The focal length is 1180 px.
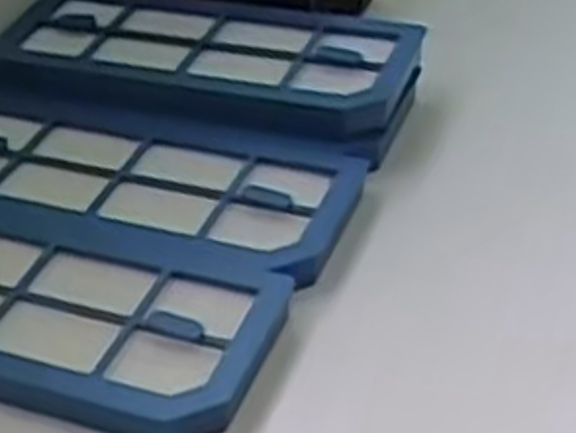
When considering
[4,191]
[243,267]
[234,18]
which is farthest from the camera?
[234,18]

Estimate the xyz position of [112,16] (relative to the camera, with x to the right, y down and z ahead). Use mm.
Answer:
(-93, -106, 623)

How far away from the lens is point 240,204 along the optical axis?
20.09 inches

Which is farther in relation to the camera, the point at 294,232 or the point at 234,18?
the point at 234,18

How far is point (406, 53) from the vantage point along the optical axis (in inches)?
23.12

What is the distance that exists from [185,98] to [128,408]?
185 mm

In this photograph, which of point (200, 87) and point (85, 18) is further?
point (85, 18)

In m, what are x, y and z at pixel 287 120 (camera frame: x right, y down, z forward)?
(-0.001, -0.044, 0.543)

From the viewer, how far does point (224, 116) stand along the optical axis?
1.807 feet

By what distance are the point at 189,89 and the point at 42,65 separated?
0.080 m

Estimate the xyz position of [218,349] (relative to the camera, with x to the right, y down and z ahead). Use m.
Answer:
(-0.026, 0.050, 0.441)

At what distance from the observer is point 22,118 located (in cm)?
57.7

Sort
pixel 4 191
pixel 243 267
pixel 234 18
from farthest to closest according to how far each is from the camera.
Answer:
pixel 234 18
pixel 4 191
pixel 243 267

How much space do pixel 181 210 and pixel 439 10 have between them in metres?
0.353

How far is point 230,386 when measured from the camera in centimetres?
41.7

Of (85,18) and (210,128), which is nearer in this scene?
(210,128)

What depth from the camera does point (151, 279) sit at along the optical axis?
18.44 inches

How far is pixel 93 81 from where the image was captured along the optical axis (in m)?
0.567

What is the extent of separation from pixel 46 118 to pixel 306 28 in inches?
5.42

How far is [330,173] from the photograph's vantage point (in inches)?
20.99

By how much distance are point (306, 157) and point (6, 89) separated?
159 mm

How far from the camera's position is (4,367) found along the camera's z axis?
0.434 meters
